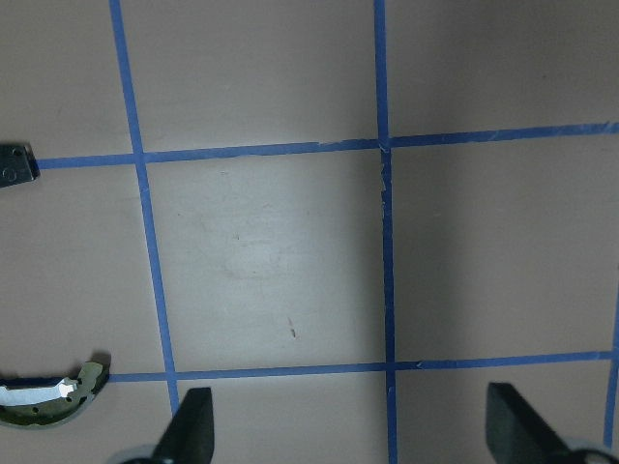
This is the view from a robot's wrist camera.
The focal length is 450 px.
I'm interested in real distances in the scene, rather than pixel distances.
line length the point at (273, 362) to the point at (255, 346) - 2.7 centimetres.
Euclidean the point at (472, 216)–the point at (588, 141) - 12.7 centimetres.
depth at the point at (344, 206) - 44.8 centimetres.
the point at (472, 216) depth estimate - 44.7 centimetres.
